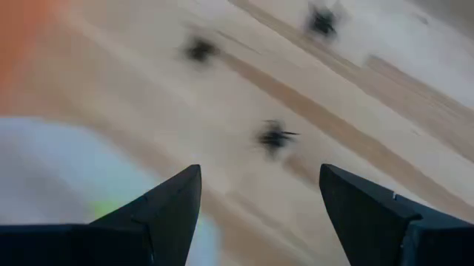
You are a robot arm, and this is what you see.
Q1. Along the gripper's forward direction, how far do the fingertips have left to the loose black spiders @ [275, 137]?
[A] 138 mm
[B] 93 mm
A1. [B]

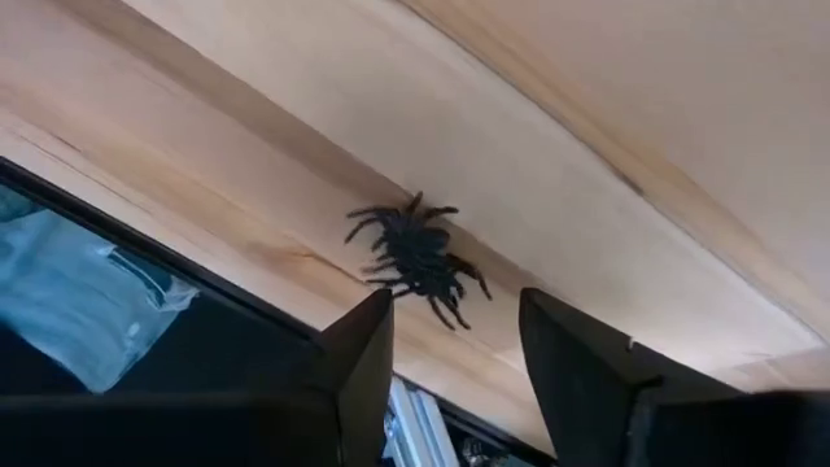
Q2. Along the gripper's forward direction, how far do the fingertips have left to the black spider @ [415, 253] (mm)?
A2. 8 mm

